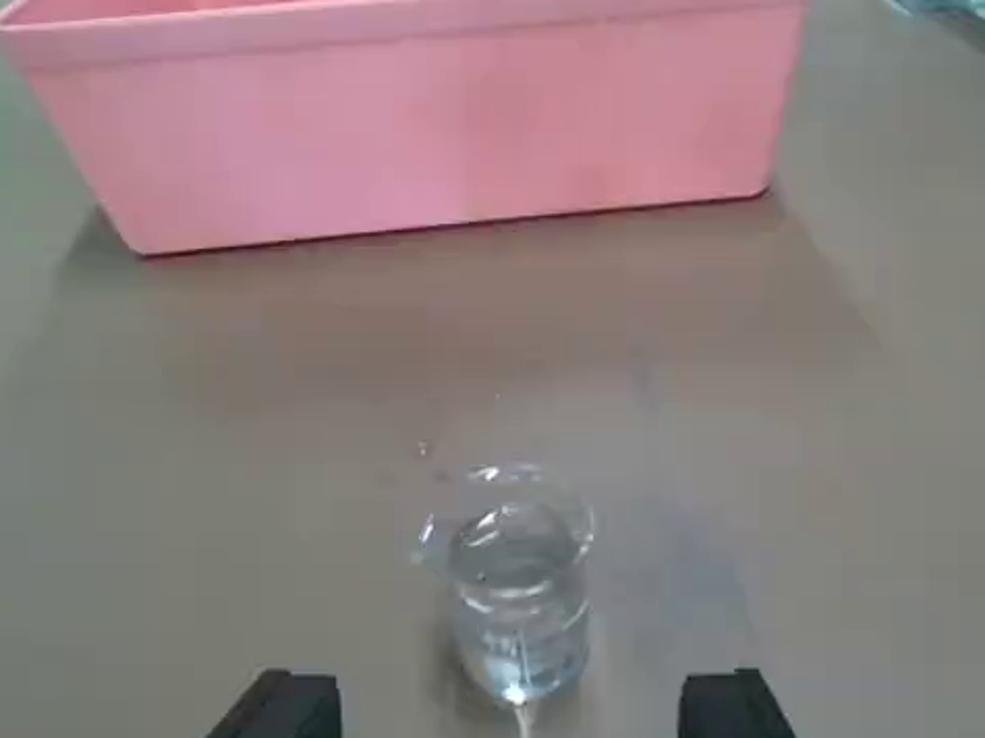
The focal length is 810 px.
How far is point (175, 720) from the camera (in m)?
0.202
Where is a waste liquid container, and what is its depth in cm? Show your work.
Location: (415, 90)
Edges: (36, 94), (786, 94)
Size in the image = 786 - 36 = 750 px
Physical size ≈ 30.1 cm
Depth = focal length · physical size / size in the image = 810 · 30.1 / 750 = 32.5 cm
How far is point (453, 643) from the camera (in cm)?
21.4
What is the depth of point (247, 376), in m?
0.301
